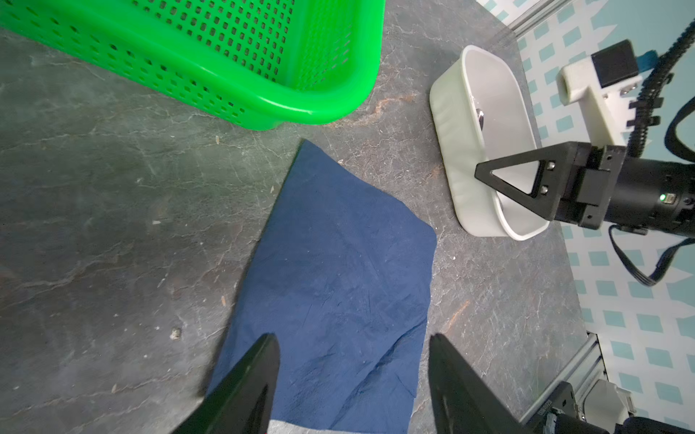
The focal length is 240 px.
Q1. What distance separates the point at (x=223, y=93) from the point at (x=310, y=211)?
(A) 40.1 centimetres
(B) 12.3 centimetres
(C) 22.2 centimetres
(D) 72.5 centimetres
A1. B

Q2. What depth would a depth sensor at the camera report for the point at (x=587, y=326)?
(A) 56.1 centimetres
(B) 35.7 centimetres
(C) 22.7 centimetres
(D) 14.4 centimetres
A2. A

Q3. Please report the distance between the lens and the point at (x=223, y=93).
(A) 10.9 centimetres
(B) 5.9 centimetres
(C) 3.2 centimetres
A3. A

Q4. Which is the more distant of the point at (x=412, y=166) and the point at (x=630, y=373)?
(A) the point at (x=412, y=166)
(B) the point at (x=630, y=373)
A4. B

